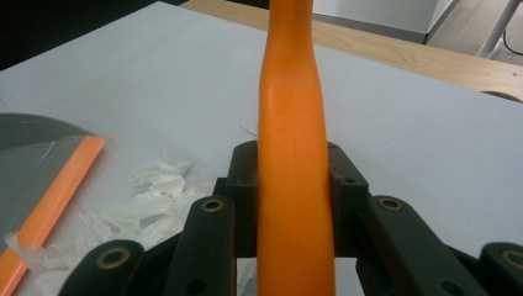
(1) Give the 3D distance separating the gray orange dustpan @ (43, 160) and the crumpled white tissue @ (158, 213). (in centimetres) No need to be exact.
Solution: Around 13 centimeters.
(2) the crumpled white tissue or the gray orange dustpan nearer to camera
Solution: The crumpled white tissue.
